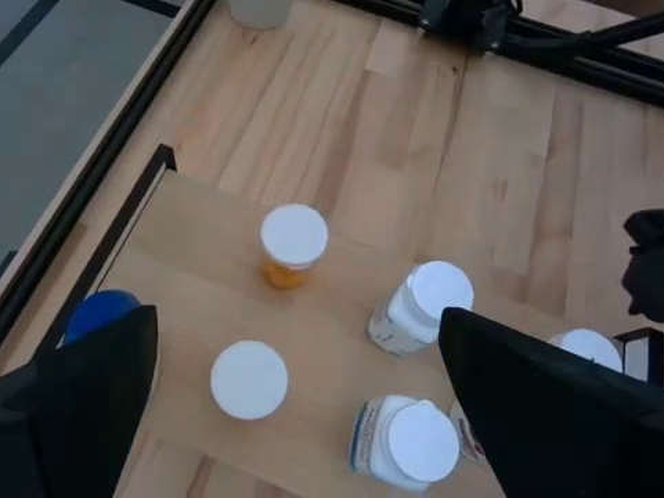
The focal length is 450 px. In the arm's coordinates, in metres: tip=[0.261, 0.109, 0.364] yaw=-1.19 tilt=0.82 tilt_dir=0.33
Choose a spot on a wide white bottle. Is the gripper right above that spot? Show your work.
Wide white bottle: pixel (435, 289)
Where the gripper would land: (267, 429)
Error right in the image ~ 0.102 m
Error up in the image ~ 0.074 m
Image right, in the arm's axes = (cos(yaw), sin(yaw)) = (cos(-1.19), sin(-1.19)) = (0.372, -0.928)
Image up, in the arm's axes = (-sin(yaw), cos(yaw)) = (0.928, 0.372)
Move = error right * image right + error up * image up = 0.102 * (0.372, -0.928) + 0.074 * (0.928, 0.372) = (0.107, -0.067) m
Target = tip + move = (0.261, 0.109) + (0.107, -0.067) = (0.368, 0.042) m
Length of the move = sqrt(0.107**2 + (-0.067)**2) = 0.126 m
Lined up (within 0.02 m)? 0.126 >= 0.02, so no
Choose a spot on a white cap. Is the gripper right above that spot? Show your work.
White cap: pixel (251, 374)
Where the gripper would land: (267, 429)
Error right in the image ~ -0.013 m
Error up in the image ~ 0.024 m
Image right, in the arm's axes = (cos(yaw), sin(yaw)) = (cos(-1.19), sin(-1.19)) = (0.372, -0.928)
Image up, in the arm's axes = (-sin(yaw), cos(yaw)) = (0.928, 0.372)
Move = error right * image right + error up * image up = -0.013 * (0.372, -0.928) + 0.024 * (0.928, 0.372) = (0.017, 0.021) m
Target = tip + move = (0.261, 0.109) + (0.017, 0.021) = (0.278, 0.130) m
Length of the move = sqrt(0.017**2 + 0.021**2) = 0.027 m
Lined up (within 0.02 m)? 0.027 >= 0.02, so no
